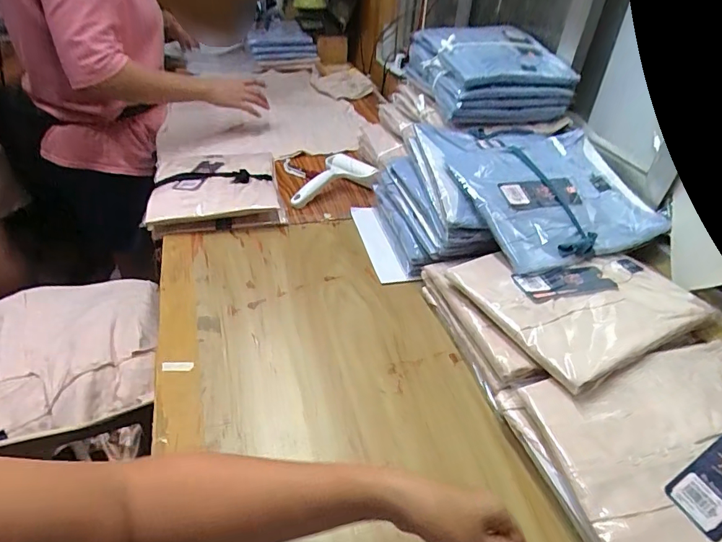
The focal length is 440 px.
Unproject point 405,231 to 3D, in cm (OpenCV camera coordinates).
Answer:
(6.8, -6.0, 67.4)

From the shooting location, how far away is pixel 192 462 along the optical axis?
1.006 ft

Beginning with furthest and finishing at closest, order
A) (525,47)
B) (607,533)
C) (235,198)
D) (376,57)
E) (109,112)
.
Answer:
(376,57) → (109,112) → (525,47) → (235,198) → (607,533)

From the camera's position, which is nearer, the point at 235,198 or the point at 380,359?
the point at 380,359

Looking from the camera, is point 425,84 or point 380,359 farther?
point 425,84

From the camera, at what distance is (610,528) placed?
360mm

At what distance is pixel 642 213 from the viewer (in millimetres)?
628

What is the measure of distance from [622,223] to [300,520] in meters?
0.563

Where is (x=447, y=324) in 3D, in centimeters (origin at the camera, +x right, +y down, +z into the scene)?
(11.5, 7.1, 58.6)

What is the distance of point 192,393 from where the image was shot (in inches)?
18.99

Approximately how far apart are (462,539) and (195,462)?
19.3 cm

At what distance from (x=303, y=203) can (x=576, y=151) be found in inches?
18.34

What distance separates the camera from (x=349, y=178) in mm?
876

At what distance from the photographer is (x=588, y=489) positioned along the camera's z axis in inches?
14.88

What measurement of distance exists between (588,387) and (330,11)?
169.8cm

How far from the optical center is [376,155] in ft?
3.034

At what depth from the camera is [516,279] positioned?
53.6 centimetres

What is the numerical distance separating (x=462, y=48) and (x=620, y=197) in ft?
1.280

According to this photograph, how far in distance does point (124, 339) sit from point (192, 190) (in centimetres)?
29.3

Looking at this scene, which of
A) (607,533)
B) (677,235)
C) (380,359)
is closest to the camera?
(607,533)

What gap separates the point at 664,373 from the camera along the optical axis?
0.453 m

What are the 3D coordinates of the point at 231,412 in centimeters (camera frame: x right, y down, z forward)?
(-13.6, 14.9, 46.6)
